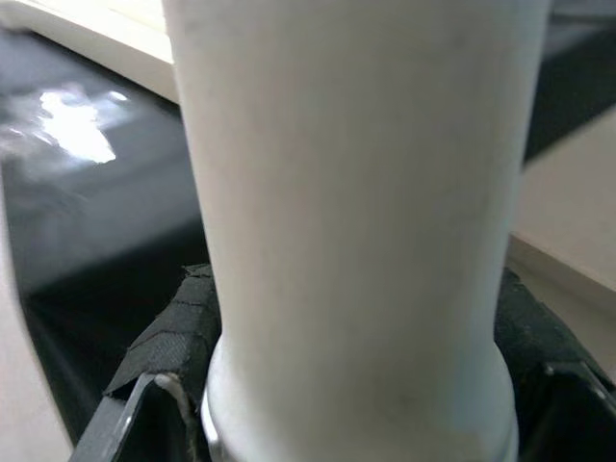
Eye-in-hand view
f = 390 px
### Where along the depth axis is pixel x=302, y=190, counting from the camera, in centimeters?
Depth: 5.0 cm.

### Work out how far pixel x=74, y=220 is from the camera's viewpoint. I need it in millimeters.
About 204 mm.

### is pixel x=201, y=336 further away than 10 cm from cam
No.

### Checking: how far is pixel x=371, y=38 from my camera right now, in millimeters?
42 mm.

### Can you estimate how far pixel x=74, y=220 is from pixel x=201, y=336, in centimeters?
Approximately 17.3 cm.

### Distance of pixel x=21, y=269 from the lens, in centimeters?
Roughly 18.3 cm.

